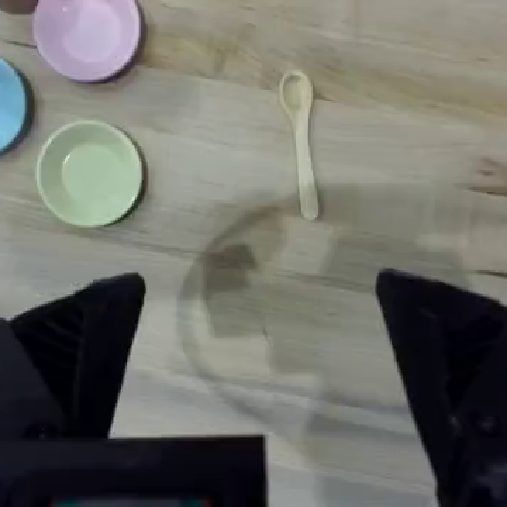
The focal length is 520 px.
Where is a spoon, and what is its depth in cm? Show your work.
Pixel: (296, 86)
Edges: (295, 71), (302, 214)
Apparent span = √((302 − 295)² + (214 − 71)²) = 143 px
Real span ≈ 10.7 cm
Depth = focal length × real span / apparent span = 520 × 10.7 / 143 = 38.9 cm
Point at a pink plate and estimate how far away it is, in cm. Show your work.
Pixel: (86, 28)
Edges: (35, 40), (138, 40)
Apparent span = 138 − 35 = 103 px
Real span ≈ 7.6 cm
Depth = focal length × real span / apparent span = 520 × 7.6 / 103 = 38.4 cm
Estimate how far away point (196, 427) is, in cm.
40.2
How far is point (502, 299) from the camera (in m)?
0.390
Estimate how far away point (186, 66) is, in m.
0.387
